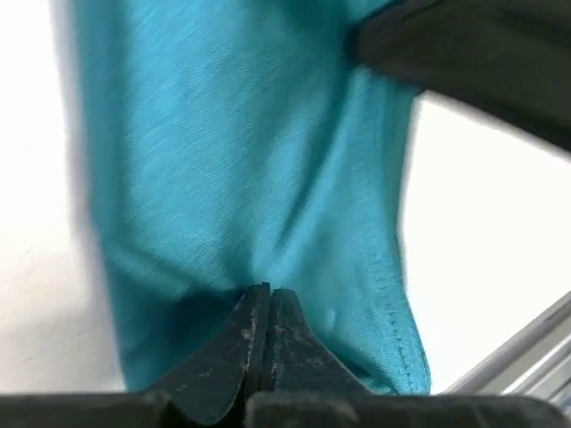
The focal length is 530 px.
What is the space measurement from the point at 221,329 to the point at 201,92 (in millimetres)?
54

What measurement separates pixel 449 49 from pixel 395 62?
13mm

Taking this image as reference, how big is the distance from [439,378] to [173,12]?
190mm

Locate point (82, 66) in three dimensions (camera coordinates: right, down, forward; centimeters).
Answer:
(-4.1, -3.0, 11.1)

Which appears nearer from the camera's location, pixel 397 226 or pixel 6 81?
pixel 6 81

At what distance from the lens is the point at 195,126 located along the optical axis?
0.413ft

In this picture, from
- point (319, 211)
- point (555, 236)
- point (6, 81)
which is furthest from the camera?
point (555, 236)

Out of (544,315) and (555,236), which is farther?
(544,315)

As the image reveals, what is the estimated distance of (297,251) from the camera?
156 millimetres

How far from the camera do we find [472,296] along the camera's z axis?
0.23 metres

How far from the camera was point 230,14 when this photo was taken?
121mm

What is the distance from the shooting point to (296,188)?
0.15 meters

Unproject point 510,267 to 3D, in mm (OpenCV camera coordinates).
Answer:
(100, 24, 233)

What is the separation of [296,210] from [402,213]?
4.8 cm

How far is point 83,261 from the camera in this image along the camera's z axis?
0.13 meters

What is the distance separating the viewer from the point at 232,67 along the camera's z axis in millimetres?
126

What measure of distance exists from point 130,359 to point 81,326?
0.054 feet

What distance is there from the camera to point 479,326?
0.24 meters

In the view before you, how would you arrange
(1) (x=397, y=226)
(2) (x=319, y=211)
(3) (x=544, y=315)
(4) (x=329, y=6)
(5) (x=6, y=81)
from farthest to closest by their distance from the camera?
(3) (x=544, y=315), (1) (x=397, y=226), (2) (x=319, y=211), (4) (x=329, y=6), (5) (x=6, y=81)

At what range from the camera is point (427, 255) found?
0.20 meters

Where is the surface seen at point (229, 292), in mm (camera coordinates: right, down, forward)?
(-15, 22, 147)

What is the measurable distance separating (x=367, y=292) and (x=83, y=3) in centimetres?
12.1

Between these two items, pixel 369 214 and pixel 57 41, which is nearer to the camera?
pixel 57 41
